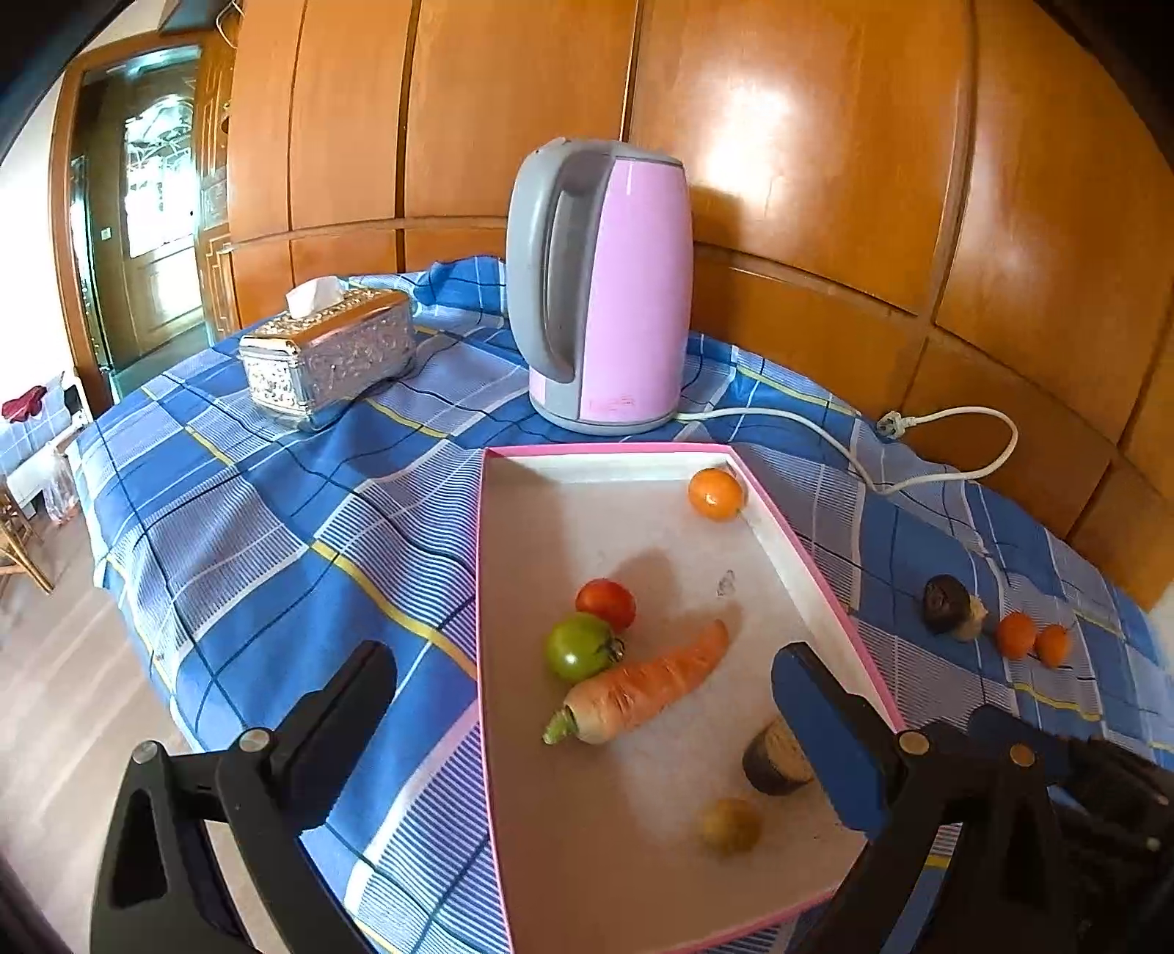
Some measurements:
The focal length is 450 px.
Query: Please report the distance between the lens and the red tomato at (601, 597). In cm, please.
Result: That's 21.7 cm.
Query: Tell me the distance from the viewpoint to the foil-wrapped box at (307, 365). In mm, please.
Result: The foil-wrapped box at (307, 365) sits about 330 mm away.
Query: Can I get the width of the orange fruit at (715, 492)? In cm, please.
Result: 3.8 cm, roughly.
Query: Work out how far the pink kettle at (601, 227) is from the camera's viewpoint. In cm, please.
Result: Around 27.0 cm.
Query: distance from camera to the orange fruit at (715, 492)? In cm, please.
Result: Approximately 29.2 cm.
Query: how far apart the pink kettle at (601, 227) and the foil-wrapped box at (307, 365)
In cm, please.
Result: Around 27.2 cm, point to point.
